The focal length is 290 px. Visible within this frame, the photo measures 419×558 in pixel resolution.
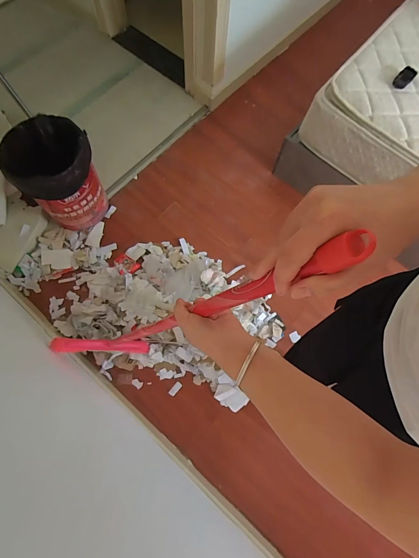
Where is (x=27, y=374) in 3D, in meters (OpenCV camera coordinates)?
(-0.609, 0.321, 0.965)

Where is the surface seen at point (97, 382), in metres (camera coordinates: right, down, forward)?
(-0.438, 0.404, 1.130)

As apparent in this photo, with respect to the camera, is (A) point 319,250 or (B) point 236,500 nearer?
(A) point 319,250

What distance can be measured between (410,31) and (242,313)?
1.383 meters

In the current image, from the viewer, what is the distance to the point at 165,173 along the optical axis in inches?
58.67

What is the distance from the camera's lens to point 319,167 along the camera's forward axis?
1.336 meters

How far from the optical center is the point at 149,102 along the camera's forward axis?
1.670m

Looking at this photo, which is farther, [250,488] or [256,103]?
[256,103]

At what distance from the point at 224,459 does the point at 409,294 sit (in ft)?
3.248

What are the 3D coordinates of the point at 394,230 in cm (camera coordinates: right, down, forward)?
(13.9, -3.7, 22.2)

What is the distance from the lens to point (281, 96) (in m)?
1.785

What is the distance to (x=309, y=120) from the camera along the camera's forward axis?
122.9 centimetres

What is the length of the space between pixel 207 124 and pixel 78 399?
1.448 metres

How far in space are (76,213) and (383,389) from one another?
126.8cm

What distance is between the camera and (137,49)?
176.0cm

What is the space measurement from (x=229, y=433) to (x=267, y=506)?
28.7 cm

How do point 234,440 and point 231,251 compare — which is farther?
point 231,251

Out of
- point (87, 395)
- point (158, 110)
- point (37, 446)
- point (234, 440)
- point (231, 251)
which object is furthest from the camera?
point (158, 110)

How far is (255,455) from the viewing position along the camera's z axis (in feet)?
3.713

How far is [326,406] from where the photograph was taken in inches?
12.18

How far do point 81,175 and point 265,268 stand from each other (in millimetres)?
854

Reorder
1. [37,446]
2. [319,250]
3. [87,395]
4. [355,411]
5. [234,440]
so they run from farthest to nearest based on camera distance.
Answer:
1. [234,440]
2. [87,395]
3. [37,446]
4. [355,411]
5. [319,250]

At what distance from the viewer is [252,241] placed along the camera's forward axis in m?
1.420
